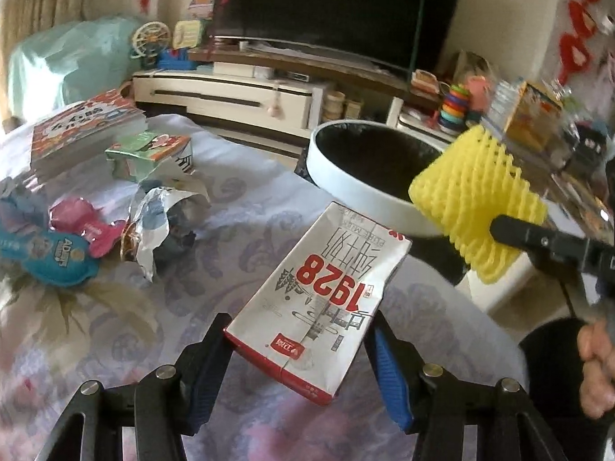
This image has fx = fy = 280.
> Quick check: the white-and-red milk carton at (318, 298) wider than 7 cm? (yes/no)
No.
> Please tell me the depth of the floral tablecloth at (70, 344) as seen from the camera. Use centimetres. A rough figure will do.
11 cm.
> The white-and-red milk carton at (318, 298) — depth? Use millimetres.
111 mm.
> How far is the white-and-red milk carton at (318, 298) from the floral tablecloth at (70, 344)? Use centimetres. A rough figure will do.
15 cm.
